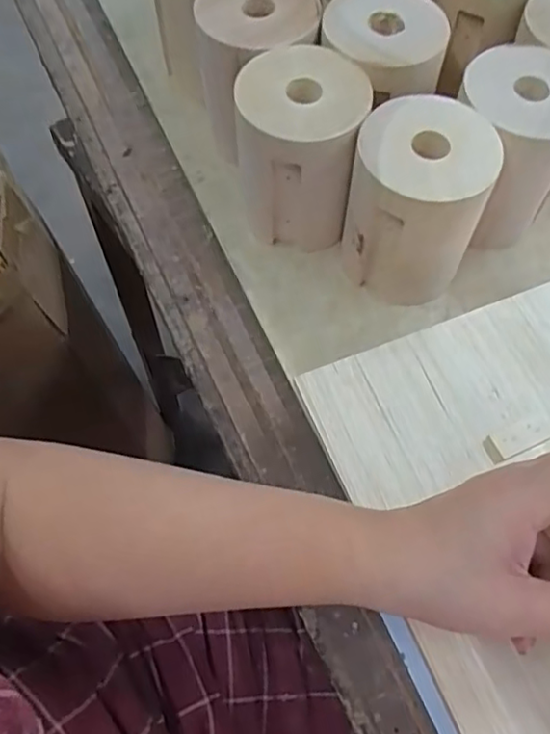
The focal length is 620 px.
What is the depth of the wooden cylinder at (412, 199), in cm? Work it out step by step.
Opposite edges: (419, 95), (419, 304)
True size ~ 12.8 cm
Apparent size = 304 - 95 = 209 px
Depth = focal length * true size / apparent size = 620 * 12.8 / 209 = 38.0 cm
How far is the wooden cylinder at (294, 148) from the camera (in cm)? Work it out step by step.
Opposite edges: (305, 44), (305, 252)
True size ~ 13.4 cm
Apparent size = 252 - 44 = 208 px
Depth = focal length * true size / apparent size = 620 * 13.4 / 208 = 39.9 cm
